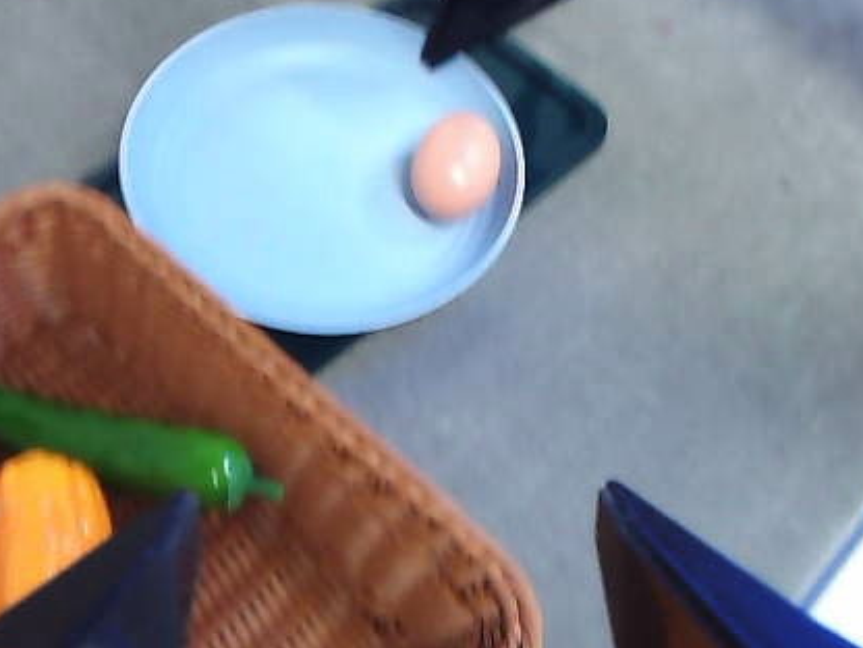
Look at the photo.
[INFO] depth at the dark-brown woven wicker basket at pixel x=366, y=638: 14.8 inches
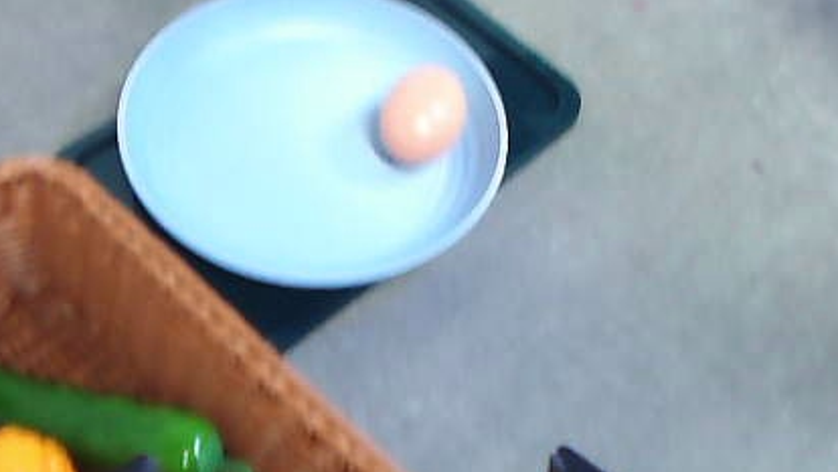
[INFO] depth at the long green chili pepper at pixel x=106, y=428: 14.5 inches
